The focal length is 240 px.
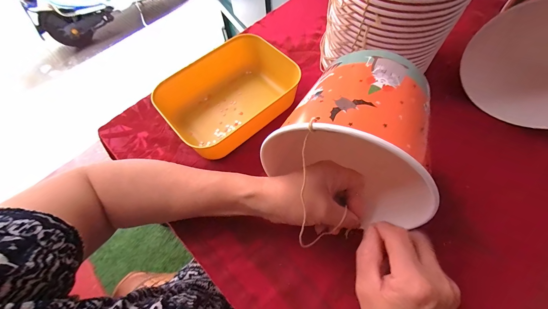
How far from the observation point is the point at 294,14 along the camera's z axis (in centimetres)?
50.0

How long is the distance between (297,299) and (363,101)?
0.730ft

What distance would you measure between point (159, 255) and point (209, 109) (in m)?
0.95

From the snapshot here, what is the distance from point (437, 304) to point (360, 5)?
0.30 m

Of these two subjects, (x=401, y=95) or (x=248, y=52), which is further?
(x=248, y=52)

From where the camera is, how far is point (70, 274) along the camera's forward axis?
21.4cm

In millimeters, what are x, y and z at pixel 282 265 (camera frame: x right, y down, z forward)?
(10, 131, 283)

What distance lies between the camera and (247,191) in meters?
0.24

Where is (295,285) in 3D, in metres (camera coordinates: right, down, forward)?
(0.024, 0.149, 0.274)

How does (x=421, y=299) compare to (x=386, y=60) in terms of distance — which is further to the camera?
(x=386, y=60)

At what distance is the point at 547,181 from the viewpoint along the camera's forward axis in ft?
1.06

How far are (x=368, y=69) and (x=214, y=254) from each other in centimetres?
26.7

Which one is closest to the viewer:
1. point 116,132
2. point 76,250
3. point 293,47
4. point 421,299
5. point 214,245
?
point 421,299

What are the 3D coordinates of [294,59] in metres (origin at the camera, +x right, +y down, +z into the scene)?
(0.038, -0.175, 0.441)

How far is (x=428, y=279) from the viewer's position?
18.9cm

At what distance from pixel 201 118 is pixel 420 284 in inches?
13.51

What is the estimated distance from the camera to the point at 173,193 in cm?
26.1

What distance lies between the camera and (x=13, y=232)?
0.19 meters

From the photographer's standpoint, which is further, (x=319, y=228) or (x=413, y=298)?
(x=319, y=228)

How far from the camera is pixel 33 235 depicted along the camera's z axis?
19.4 cm

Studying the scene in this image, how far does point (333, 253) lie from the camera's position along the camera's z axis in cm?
28.3

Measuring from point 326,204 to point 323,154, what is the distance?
0.189 ft

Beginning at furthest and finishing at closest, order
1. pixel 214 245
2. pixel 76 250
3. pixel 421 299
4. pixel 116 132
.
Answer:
1. pixel 116 132
2. pixel 214 245
3. pixel 76 250
4. pixel 421 299
